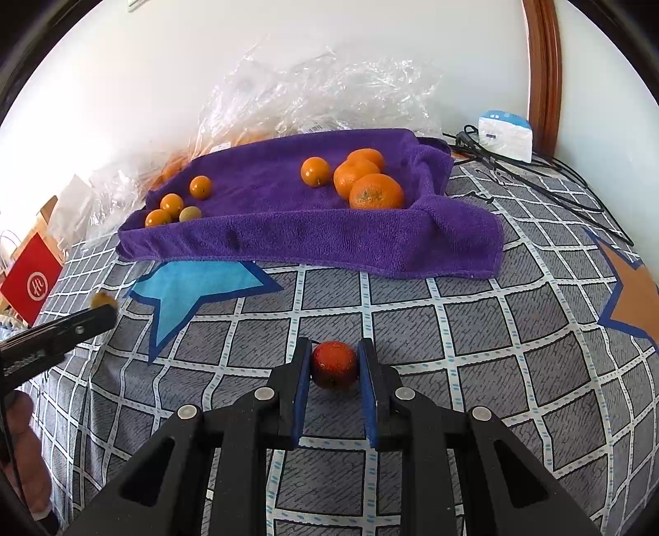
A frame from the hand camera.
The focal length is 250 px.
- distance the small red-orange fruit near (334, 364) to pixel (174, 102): 59.8cm.
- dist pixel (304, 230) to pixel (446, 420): 13.7cm.
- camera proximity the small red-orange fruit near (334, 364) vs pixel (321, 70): The small red-orange fruit near (334, 364).
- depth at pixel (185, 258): 20.5cm.
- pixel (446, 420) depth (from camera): 6.5cm.
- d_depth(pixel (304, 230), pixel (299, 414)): 9.2cm.
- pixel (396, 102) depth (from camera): 32.4cm.
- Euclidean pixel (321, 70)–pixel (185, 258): 37.5cm.
